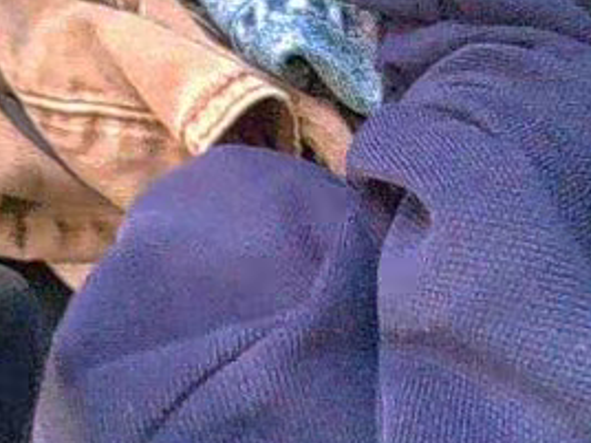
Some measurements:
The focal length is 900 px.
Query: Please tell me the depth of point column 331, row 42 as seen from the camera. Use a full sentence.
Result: The camera's distance to point column 331, row 42 comes out to 17.6 centimeters.
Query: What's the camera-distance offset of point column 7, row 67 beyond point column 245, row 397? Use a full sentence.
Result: From the viewpoint, point column 7, row 67 is farther than point column 245, row 397 by approximately 10.3 centimeters.
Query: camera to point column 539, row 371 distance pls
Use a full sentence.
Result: Relative to the camera, point column 539, row 371 sits at a depth of 8.5 centimeters.
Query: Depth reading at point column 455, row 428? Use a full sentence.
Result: Relative to the camera, point column 455, row 428 sits at a depth of 8.5 centimeters.
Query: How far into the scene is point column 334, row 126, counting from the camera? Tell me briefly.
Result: The scene depth at point column 334, row 126 is 18.1 centimeters.
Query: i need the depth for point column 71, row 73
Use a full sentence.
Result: Seen from the camera, point column 71, row 73 lies at a depth of 19.6 centimeters.
